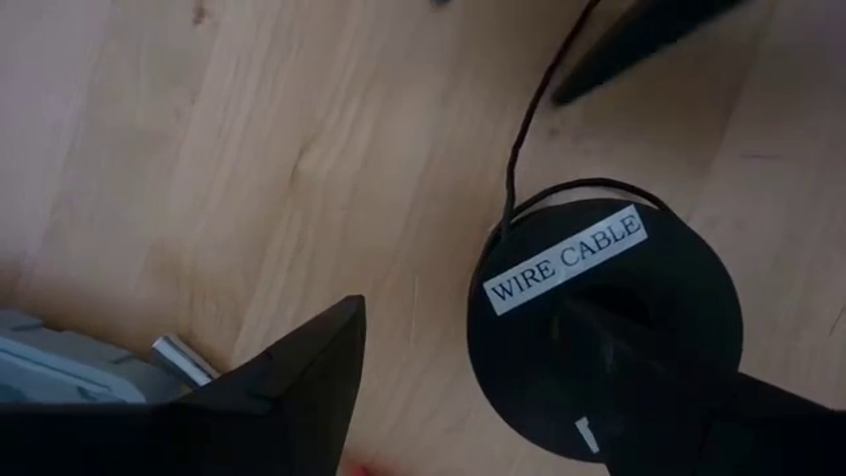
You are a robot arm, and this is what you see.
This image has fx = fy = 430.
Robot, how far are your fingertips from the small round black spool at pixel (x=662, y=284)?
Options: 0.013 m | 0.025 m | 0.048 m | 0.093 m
0.048 m

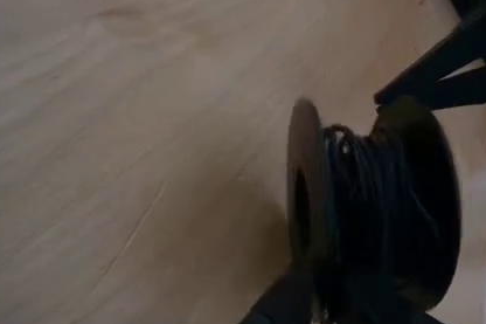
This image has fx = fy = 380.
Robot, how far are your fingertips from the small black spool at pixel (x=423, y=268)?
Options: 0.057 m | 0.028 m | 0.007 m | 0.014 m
0.028 m

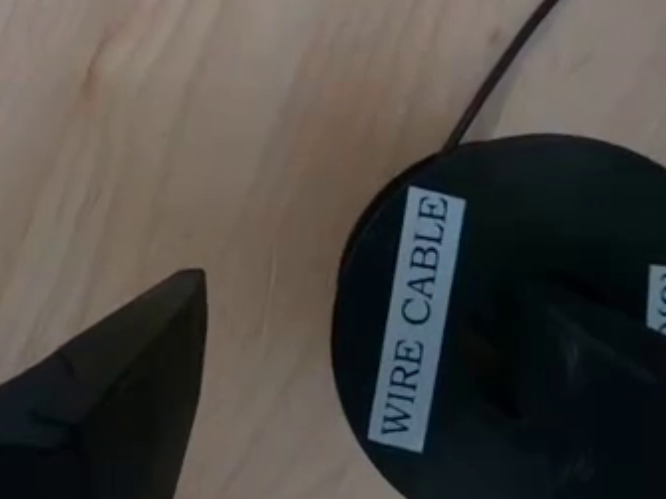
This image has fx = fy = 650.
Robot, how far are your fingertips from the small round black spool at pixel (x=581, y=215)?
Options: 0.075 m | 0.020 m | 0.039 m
0.039 m

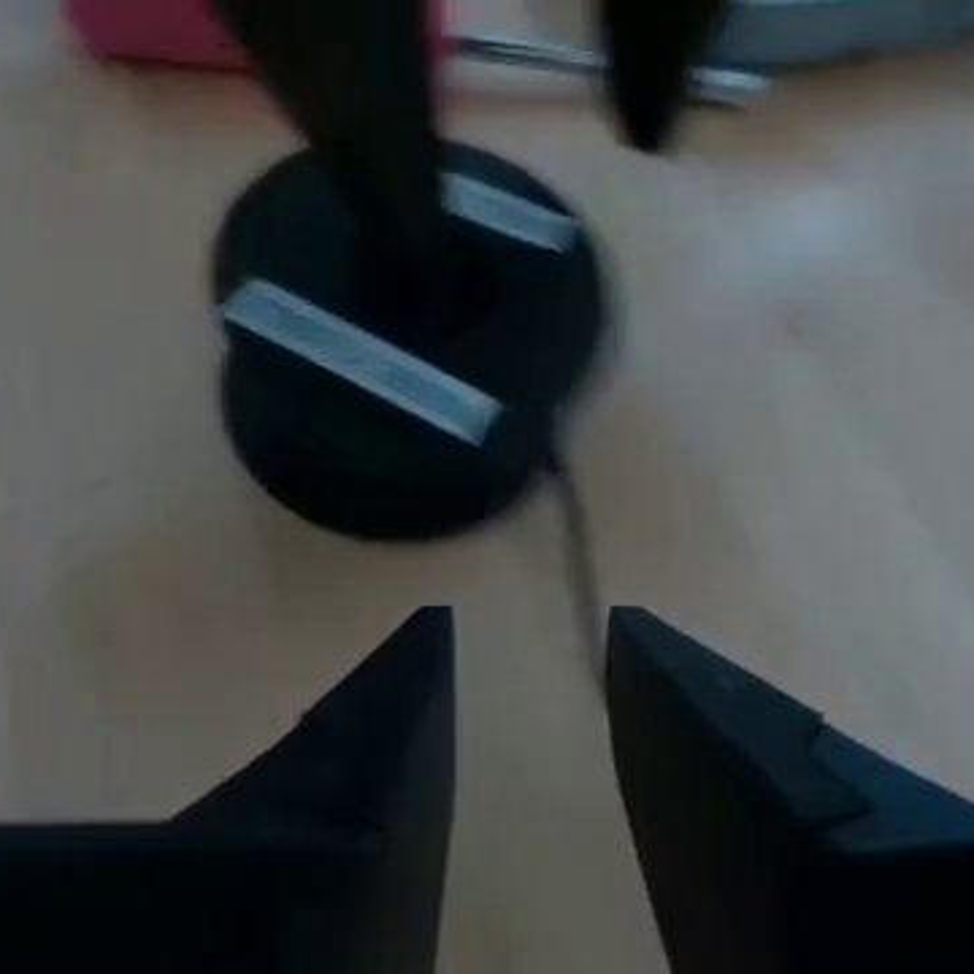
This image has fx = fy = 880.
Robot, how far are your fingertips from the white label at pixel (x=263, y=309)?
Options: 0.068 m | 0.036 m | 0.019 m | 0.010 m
0.068 m

